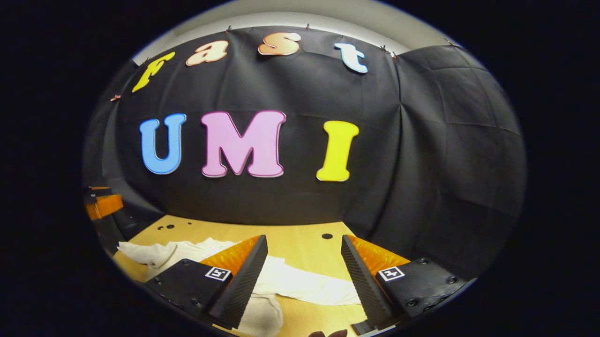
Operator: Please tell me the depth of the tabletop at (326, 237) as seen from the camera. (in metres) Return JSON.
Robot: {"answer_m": 0.660}
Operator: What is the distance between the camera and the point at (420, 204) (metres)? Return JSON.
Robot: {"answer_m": 0.597}
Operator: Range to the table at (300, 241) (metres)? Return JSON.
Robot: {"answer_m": 0.628}
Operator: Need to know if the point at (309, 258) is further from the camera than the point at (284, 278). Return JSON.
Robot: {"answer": true}
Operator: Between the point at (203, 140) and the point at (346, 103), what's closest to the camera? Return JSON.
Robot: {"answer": "point at (203, 140)"}
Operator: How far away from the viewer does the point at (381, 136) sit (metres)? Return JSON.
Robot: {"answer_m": 0.739}
